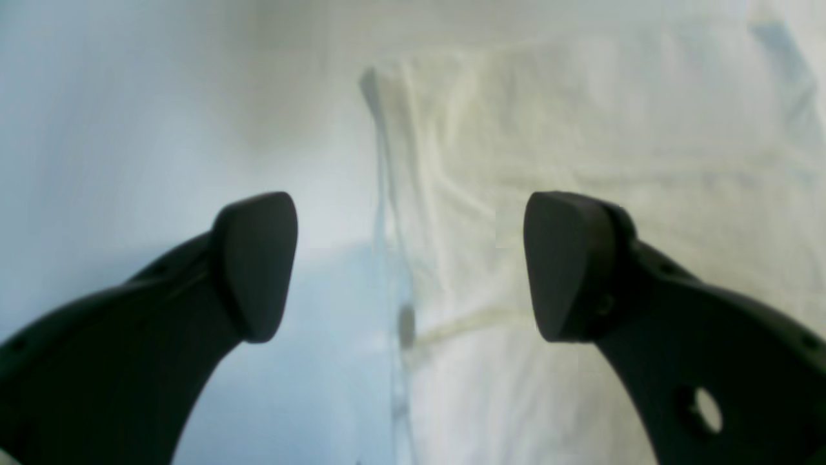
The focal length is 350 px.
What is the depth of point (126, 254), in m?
0.167
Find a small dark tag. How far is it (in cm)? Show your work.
Location: (406, 325)
Endpoints: (406, 303), (406, 349)
Size in pixels = 349 - 303 = 46 px
Physical size ~ 2.1 cm
Depth = focal length * physical size / size in pixels = 350 * 2.1 / 46 = 16.0 cm
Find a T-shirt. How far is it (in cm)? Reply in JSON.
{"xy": [581, 128], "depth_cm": 17.9}
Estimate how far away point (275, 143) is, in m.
0.176
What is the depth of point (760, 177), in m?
0.176
